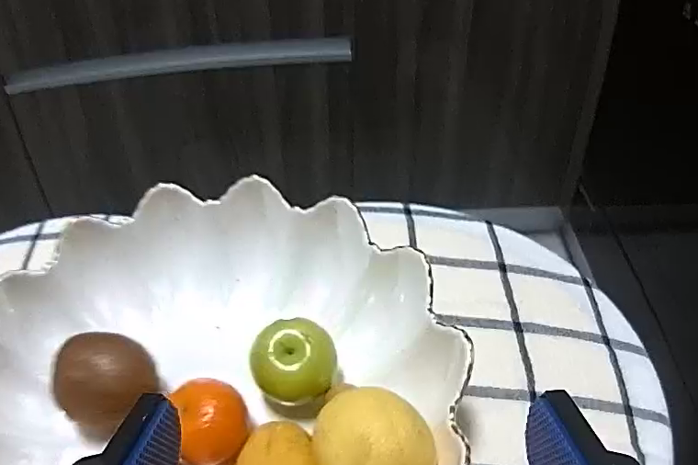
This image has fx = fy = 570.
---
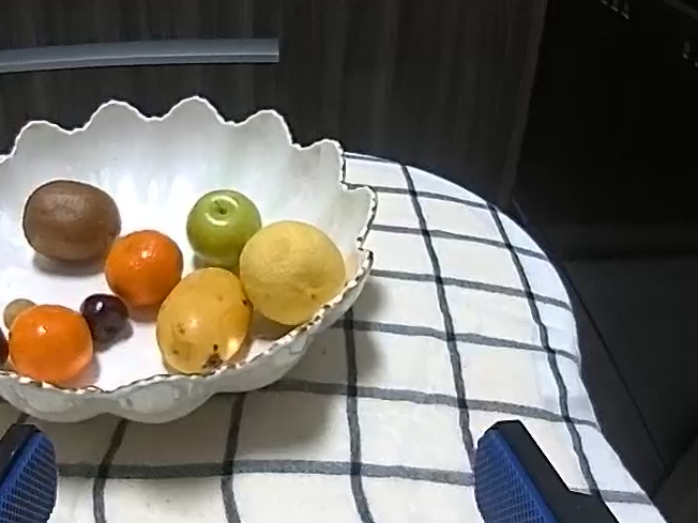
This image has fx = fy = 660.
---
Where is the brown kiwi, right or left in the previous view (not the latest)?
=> left
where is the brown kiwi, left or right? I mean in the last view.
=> left
